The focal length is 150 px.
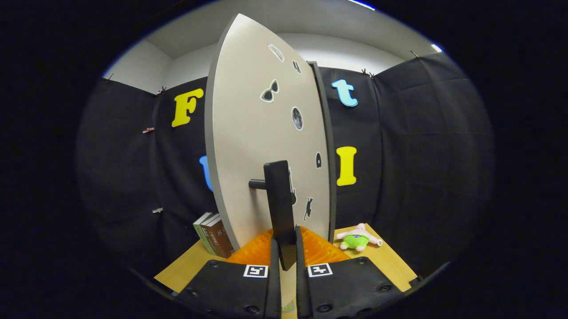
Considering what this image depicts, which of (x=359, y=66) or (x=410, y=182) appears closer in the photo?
(x=410, y=182)

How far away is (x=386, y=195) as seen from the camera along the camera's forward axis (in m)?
1.026

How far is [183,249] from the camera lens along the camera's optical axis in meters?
0.836

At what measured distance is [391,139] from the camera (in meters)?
0.940

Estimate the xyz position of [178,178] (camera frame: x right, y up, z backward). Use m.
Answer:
(-0.831, -0.114, -0.874)

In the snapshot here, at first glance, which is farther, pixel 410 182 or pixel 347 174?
pixel 347 174

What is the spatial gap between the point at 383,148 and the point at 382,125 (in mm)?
231

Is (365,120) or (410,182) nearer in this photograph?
(410,182)

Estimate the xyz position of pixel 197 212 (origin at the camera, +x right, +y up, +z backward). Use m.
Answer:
(-0.721, -0.434, -0.935)

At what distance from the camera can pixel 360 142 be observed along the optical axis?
3.427 feet

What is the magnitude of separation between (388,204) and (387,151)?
0.522 metres

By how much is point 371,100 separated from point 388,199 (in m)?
0.989

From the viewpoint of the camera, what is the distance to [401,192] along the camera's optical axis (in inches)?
33.32

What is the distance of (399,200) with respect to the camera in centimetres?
86.4

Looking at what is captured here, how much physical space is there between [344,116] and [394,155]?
1.763 ft

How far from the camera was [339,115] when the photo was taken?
1.001m

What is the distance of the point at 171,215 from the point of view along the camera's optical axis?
846 mm

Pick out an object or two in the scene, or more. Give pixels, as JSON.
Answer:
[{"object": "wooden table", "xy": [391, 261]}, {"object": "small plush toy", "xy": [357, 239]}, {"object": "pale grey cabinet door", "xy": [253, 146]}]
